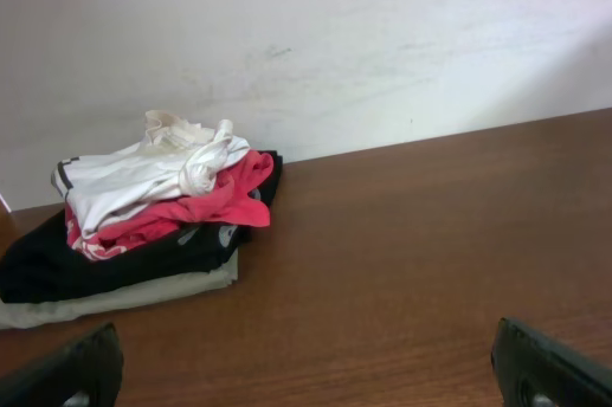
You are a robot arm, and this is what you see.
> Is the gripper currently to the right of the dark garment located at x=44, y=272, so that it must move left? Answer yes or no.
Yes
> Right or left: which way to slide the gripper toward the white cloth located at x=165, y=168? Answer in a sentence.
To center on the white cloth located at x=165, y=168, the arm must translate left.
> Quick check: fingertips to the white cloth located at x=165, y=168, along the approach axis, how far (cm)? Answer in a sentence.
Moving straight along its axis, the tool tip reaches the level of the white cloth located at x=165, y=168 after 29.6 cm.
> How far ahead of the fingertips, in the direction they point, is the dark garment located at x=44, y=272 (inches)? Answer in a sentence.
The gripper's remaining advance to be level with the dark garment located at x=44, y=272 is 9.6 in.
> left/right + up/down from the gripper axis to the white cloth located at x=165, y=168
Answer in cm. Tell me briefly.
Move the gripper 14.9 cm left and 6.7 cm down.
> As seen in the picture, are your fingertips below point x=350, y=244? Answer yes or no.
Yes.
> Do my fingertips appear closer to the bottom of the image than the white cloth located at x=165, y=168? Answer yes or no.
Yes.
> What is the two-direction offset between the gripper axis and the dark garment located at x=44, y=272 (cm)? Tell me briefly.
You'd move 26.9 cm left and 15.9 cm down.
